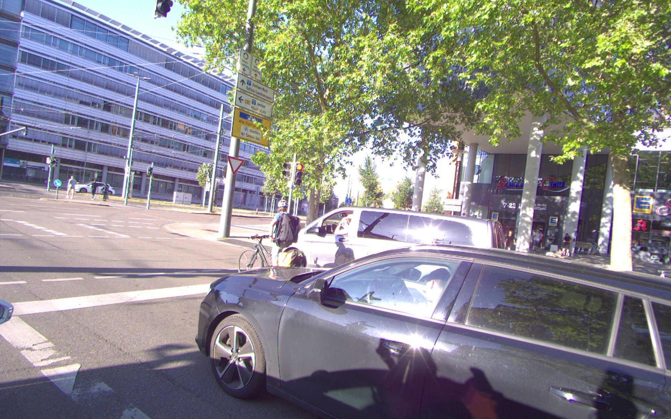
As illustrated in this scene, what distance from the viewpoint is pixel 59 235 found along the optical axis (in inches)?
391

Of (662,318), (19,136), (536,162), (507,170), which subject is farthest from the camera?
(19,136)

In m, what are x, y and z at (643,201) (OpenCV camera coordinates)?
(27.71, -1.52, 31.12)

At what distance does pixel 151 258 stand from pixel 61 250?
6.23 ft

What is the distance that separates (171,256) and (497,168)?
37.1m

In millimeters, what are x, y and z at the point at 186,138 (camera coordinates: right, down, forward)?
(-28162, -14476, 64691)

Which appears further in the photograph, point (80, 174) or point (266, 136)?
point (80, 174)

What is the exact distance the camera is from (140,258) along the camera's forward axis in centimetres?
815

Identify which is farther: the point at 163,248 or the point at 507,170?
the point at 507,170

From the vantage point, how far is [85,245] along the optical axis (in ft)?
29.0

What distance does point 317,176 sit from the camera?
1559 cm

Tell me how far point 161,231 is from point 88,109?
1965 inches

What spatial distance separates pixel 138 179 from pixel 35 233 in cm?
5644

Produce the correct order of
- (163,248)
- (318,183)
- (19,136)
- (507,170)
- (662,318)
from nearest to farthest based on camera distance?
(662,318)
(163,248)
(318,183)
(507,170)
(19,136)

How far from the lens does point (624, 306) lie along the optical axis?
5.54ft

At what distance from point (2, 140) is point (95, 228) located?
2031 inches

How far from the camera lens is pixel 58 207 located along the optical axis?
1909 centimetres

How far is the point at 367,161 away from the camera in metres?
38.2

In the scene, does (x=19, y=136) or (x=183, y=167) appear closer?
(x=19, y=136)

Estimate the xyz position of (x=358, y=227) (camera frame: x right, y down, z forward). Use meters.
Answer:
(0.46, 0.19, 7.44)

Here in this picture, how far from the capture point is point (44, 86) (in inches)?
1878

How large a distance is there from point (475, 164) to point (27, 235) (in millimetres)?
34624

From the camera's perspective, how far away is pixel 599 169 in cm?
3665
